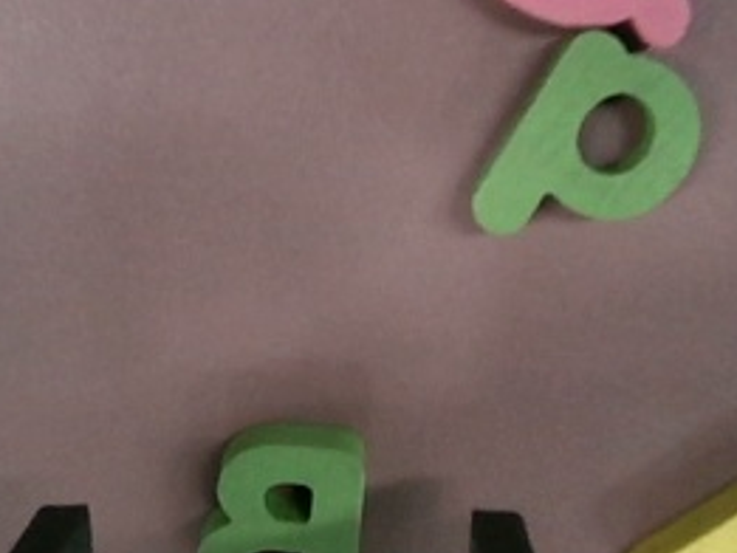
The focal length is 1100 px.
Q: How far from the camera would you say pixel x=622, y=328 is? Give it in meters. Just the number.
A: 0.168
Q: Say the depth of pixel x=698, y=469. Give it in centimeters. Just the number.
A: 17.4
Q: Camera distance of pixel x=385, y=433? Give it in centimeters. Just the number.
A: 17.3
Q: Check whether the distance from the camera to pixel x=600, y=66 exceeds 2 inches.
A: yep
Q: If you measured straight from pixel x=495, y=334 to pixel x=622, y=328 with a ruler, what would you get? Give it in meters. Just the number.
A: 0.019
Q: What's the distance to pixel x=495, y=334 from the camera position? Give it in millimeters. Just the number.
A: 169
